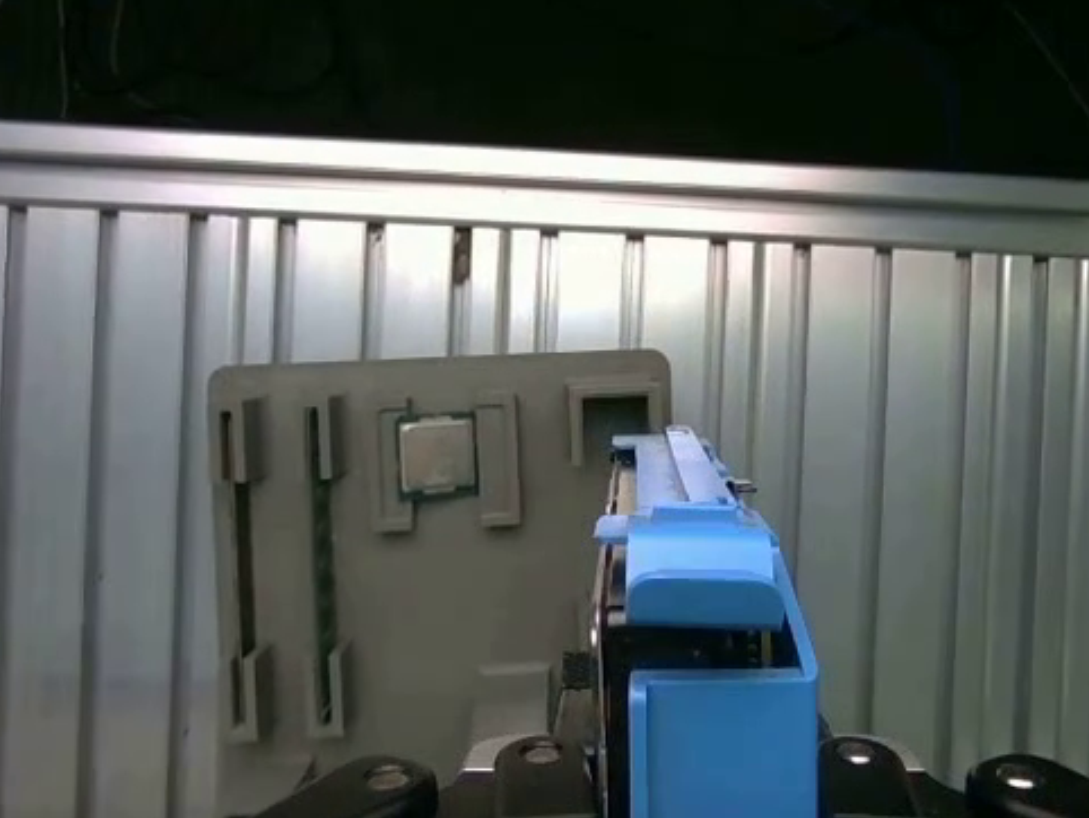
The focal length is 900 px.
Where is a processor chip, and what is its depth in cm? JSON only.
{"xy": [434, 462], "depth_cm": 39.5}
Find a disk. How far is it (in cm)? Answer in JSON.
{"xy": [703, 685], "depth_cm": 10.7}
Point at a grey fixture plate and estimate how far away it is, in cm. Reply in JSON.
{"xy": [430, 663], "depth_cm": 40.2}
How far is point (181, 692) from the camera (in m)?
0.403
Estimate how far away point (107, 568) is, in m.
0.400
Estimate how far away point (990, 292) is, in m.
0.431
